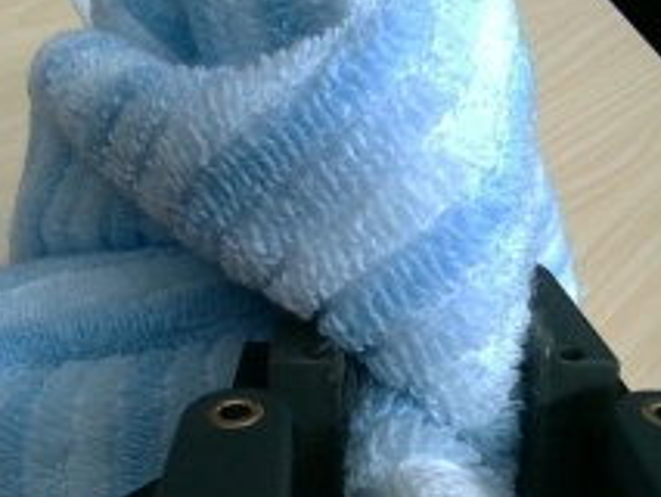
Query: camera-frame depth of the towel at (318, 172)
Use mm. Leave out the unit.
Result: 78
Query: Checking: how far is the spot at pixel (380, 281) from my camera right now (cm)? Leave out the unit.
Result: 8.0
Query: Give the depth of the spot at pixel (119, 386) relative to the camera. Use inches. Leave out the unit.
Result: 3.9
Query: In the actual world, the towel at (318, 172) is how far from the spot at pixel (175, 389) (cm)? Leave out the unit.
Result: 4.1
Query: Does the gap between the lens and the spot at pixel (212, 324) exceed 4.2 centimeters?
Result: Yes
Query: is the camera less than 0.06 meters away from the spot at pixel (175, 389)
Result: No
